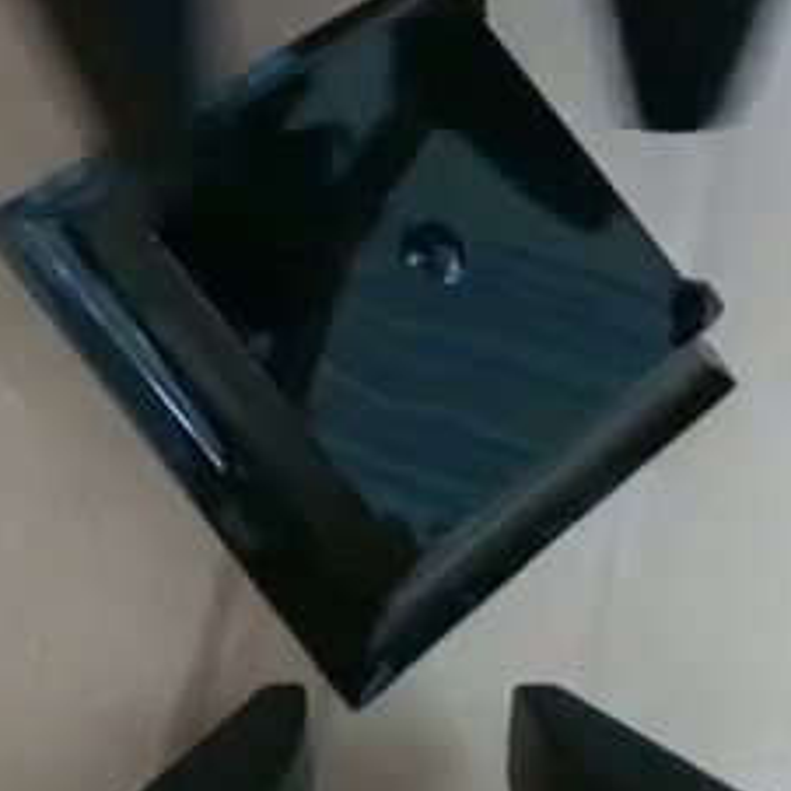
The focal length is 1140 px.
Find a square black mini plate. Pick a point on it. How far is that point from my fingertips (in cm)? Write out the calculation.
Where the fingertips would meet: pixel (417, 745), depth ≈ 11.0 cm
Square black mini plate: pixel (386, 320), depth ≈ 11.6 cm
Forward = object depth - fingertip depth = 11.6 - 11.0 = 0.6 cm
Right of the fingertips ≈ -0.2 cm
Down from the fingertips ≈ -4.2 cm
Distance = sqrt(forward^2 + right^2 + down^2) = sqrt(0.6^2 + (-0.2)^2 + (-4.2)^2) = 4.2 cm
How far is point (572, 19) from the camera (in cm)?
13.9
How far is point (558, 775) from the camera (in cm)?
9.0
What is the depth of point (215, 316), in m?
0.112
